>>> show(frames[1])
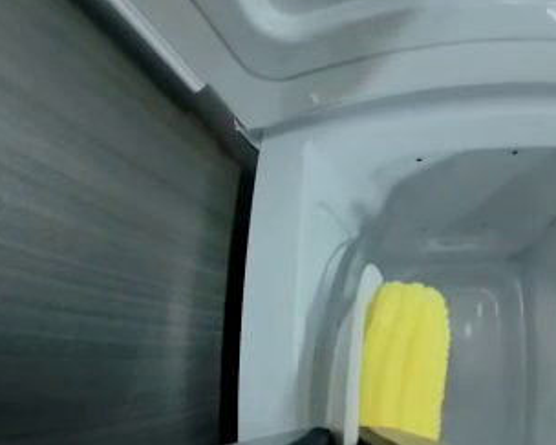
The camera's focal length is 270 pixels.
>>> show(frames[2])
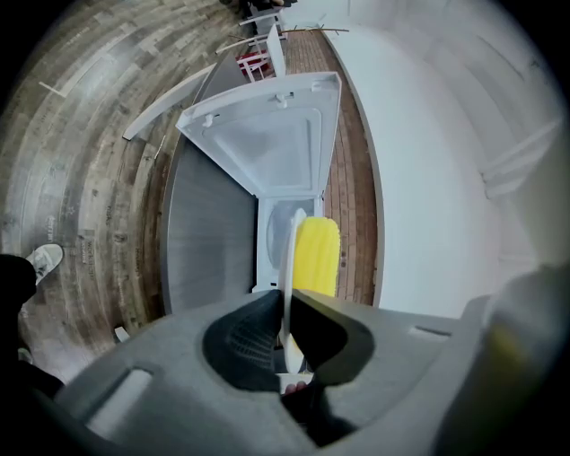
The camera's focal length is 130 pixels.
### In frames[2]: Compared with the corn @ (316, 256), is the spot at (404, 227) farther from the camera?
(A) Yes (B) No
A

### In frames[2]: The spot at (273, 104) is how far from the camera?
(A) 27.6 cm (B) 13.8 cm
B

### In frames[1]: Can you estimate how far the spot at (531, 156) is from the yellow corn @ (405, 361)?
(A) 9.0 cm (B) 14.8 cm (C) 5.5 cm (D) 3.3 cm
B

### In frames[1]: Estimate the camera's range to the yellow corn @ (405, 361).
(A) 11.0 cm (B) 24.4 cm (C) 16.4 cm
A

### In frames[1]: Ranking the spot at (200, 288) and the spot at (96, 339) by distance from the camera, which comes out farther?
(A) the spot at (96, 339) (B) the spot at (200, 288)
B

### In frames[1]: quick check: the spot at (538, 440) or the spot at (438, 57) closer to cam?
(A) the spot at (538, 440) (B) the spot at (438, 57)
B

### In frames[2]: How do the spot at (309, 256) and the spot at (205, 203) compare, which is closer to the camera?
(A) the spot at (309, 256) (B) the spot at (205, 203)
A

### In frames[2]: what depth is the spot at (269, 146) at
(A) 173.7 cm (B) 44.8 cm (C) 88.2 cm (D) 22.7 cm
D

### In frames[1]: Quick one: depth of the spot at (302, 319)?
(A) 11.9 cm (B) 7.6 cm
A

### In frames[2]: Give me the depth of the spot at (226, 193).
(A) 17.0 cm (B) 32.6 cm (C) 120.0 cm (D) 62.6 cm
B

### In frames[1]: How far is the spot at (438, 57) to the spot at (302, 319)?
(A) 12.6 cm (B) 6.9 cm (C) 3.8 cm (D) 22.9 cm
A

